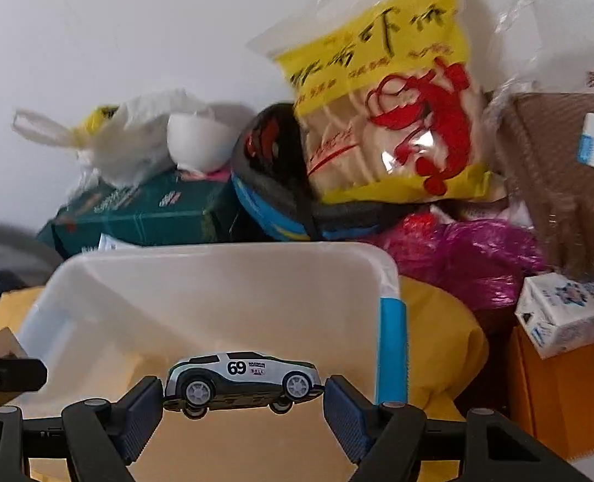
the orange box seen at <589, 392> vs point <46, 303> nearer ... the orange box seen at <589, 392>
true distance the small white toy car seen at <242, 379> to point <255, 248> ... 6 inches
